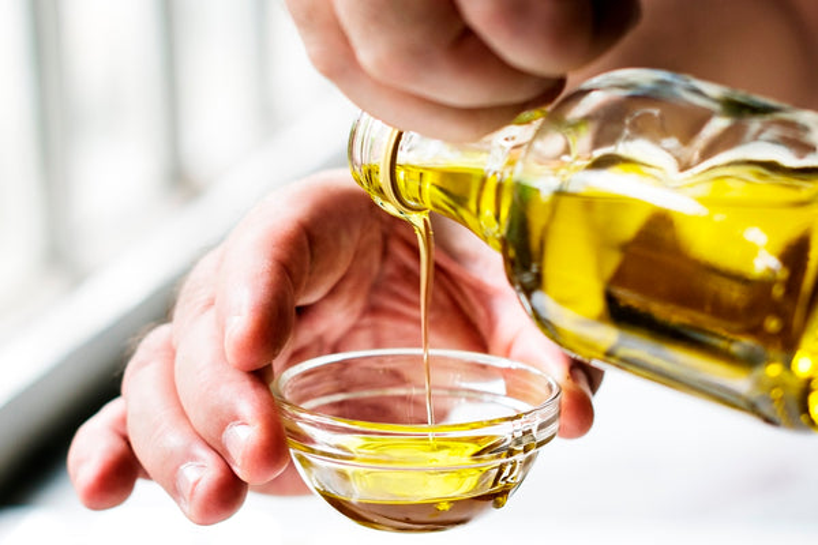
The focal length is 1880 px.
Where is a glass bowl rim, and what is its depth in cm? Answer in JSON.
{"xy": [416, 429], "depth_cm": 48.1}
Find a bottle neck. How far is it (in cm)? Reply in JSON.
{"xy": [438, 173], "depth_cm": 49.0}
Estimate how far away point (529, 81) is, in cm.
41.9
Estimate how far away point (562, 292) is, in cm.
46.3
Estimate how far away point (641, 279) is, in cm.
45.2
